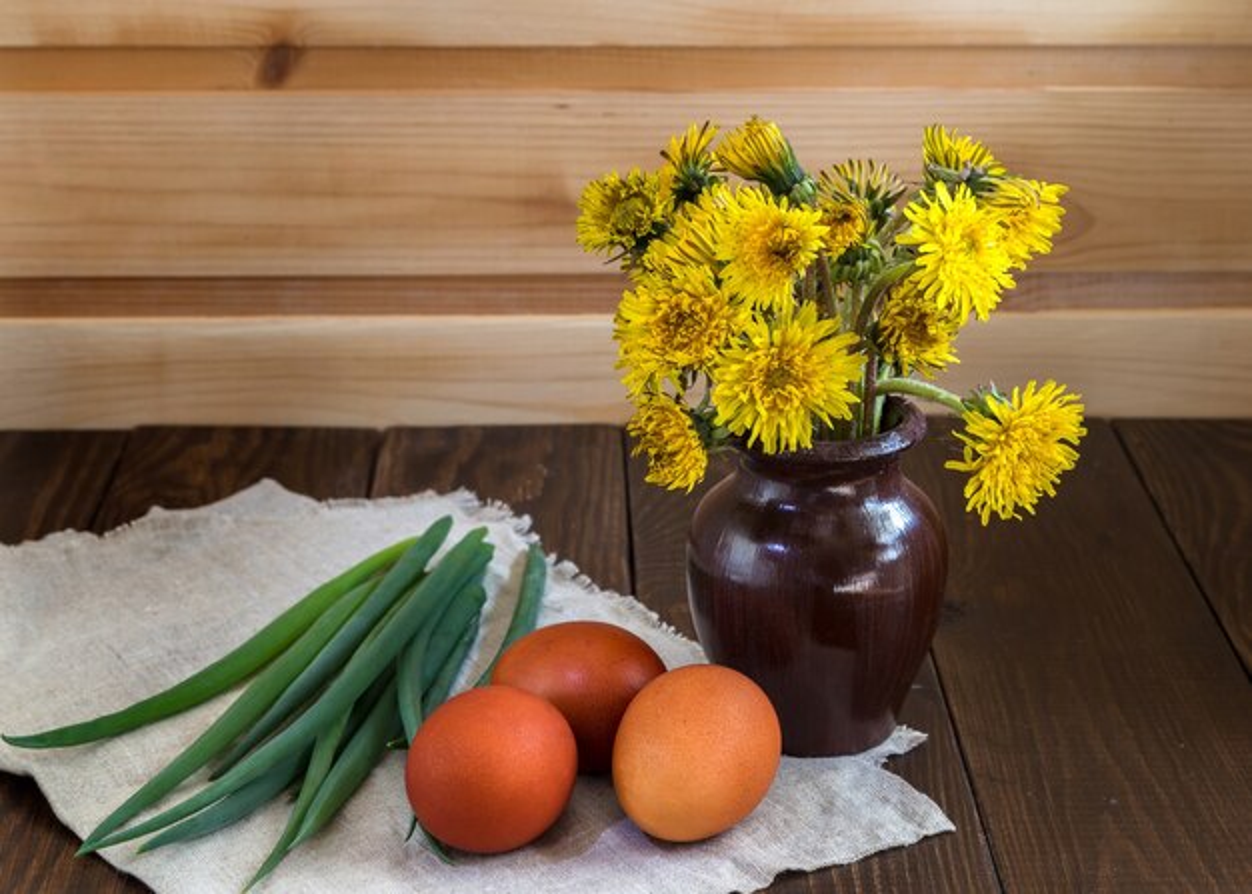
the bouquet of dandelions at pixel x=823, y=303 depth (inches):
33.8
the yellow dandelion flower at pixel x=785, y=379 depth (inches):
32.5
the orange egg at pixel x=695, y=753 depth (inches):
33.3
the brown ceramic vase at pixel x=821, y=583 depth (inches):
34.5
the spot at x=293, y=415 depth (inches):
49.1
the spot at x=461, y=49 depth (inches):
47.1
